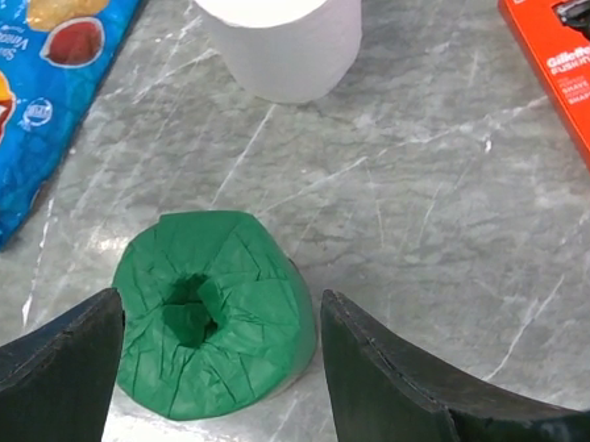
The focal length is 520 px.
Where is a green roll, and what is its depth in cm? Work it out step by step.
Location: (220, 326)
Opposite edges: (210, 212), (219, 415)
Span in the image = sqrt((219 - 210)**2 + (415 - 212)**2) = 203 px
Real span ~ 10.6 cm
Depth = focal length * real span / span in the image = 520 * 10.6 / 203 = 27.2 cm
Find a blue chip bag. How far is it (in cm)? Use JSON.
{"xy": [36, 32], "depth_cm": 45.7}
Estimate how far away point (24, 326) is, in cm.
42.3
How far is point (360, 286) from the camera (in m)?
0.361
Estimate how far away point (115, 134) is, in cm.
43.8
